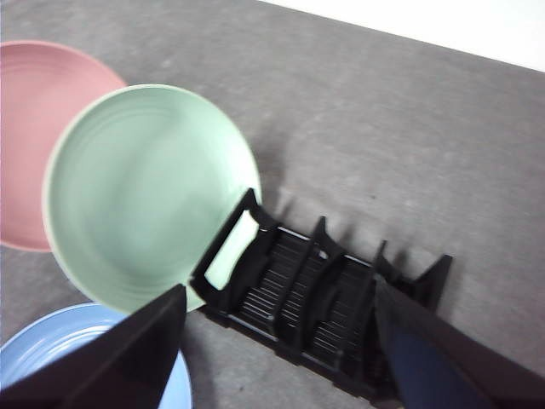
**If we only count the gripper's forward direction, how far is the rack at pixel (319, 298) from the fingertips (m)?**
0.200 m

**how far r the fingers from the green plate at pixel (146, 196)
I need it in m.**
0.259 m

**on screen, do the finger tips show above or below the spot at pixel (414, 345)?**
above

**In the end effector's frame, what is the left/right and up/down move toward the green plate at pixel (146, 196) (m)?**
left 0.121 m / down 0.048 m

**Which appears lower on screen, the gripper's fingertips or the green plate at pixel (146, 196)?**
the gripper's fingertips

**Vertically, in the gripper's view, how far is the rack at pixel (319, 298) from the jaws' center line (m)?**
down 0.142 m

